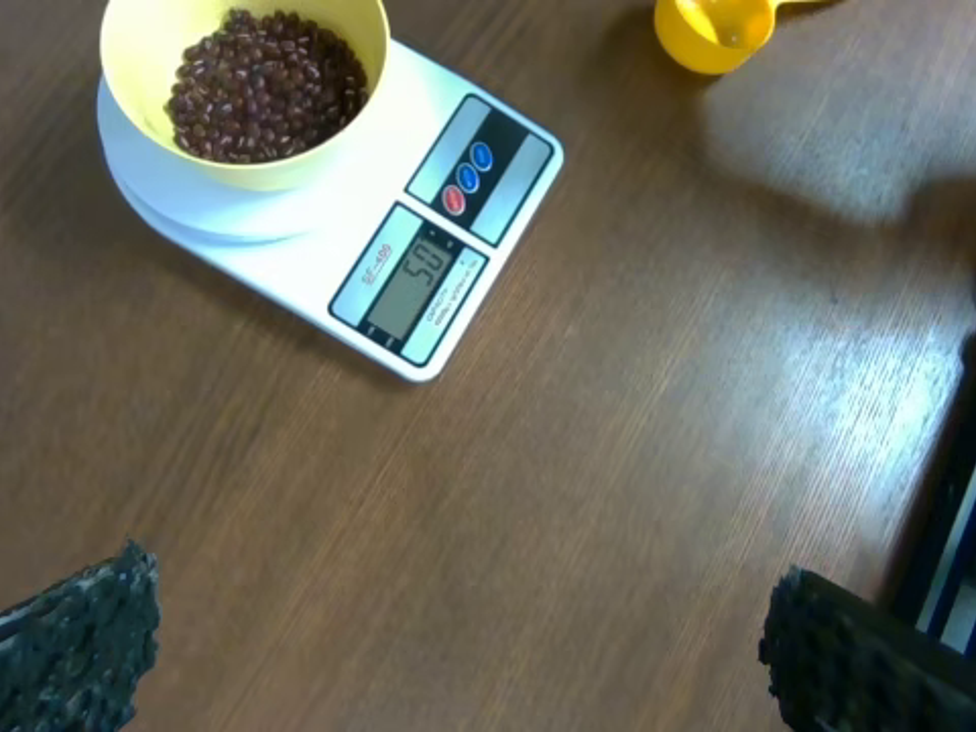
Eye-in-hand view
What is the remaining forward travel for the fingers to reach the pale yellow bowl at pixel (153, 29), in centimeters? 26.0 centimeters forward.
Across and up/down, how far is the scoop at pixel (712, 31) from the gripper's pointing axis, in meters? Go 0.137 meters right and 0.080 meters up.
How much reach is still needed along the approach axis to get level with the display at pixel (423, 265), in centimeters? 24.9 centimeters from the fingertips.
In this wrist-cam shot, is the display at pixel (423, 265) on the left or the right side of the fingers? Hmm, left.
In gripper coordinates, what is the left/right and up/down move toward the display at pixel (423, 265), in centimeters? Shift 2.4 centimeters left and 2.8 centimeters down.
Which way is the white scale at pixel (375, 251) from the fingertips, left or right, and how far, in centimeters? My estimate is 4.8 centimeters left.
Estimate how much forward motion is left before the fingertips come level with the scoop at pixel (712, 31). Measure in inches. Roughly 13.8 inches ahead of the tips.
